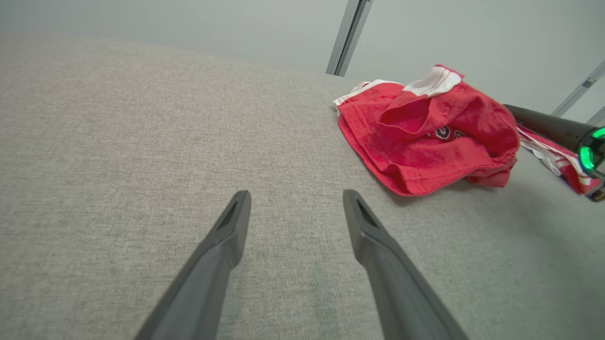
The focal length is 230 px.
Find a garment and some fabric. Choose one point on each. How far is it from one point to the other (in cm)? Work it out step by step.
Garment: pixel (429, 132), depth ~ 20.2 cm
Fabric: pixel (148, 128), depth ~ 18.7 cm
Offset in the image plane ~ 23.7 cm
Depth offset = 20.2 - 18.7 = 1.5 cm
Total distance = sqrt(offset in the image plane**2 + depth offset**2) = sqrt(23.7**2 + 1.5**2) = 23.7 cm
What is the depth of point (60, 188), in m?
0.14
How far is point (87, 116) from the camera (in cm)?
18.1
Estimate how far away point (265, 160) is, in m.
0.19
